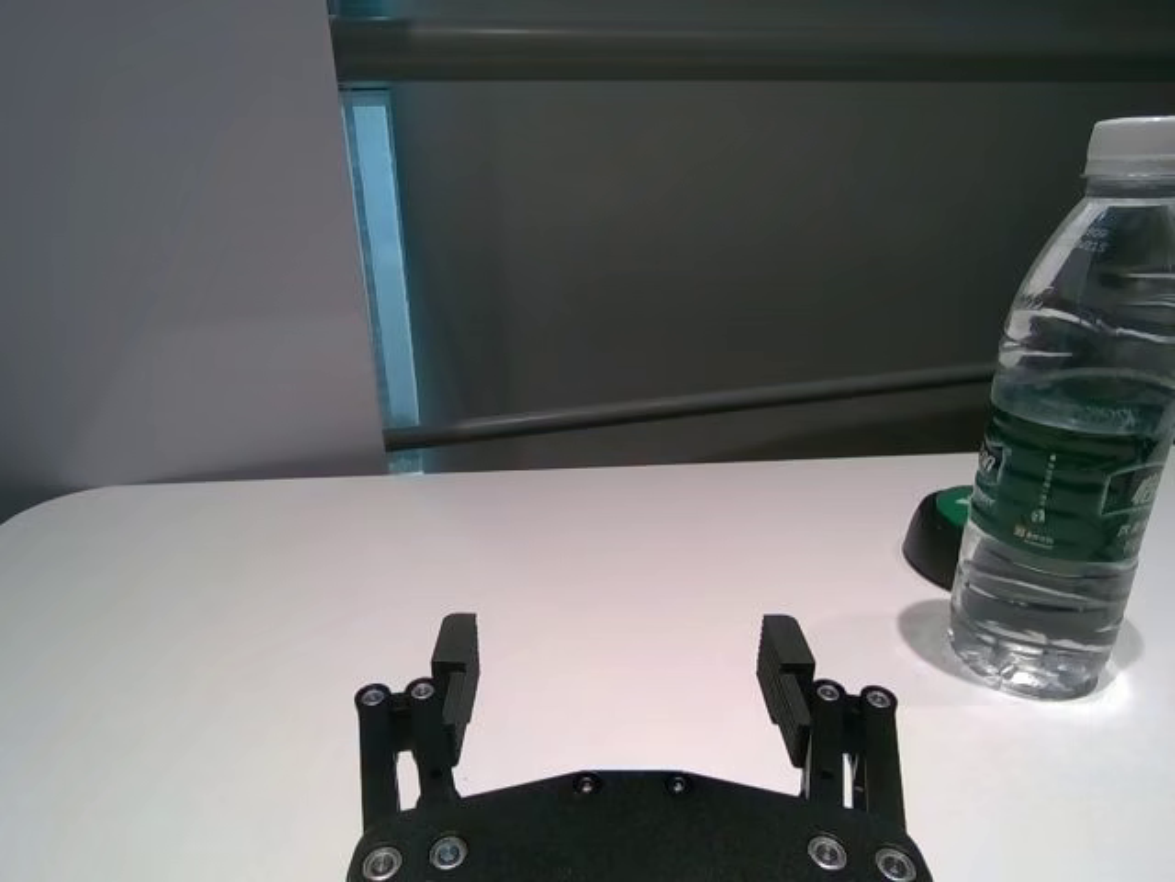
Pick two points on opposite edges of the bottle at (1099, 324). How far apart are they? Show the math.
True size ≈ 22.1 cm
Edge pixels: (1027, 695), (1140, 118)
Size in pixels = sqrt((1140 - 1027)^2 + (695 - 118)^2) = 588 px
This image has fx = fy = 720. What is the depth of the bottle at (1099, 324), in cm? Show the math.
Distance = focal length * true size / size in pixels = 720 * 22.1 / 588 = 27.1 cm
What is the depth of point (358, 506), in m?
0.478
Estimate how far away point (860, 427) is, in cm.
93.6
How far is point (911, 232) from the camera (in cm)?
89.0
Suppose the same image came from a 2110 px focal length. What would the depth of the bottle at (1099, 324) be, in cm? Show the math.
Distance = focal length * true size / size in pixels = 2110 * 22.1 / 588 = 79.3 cm
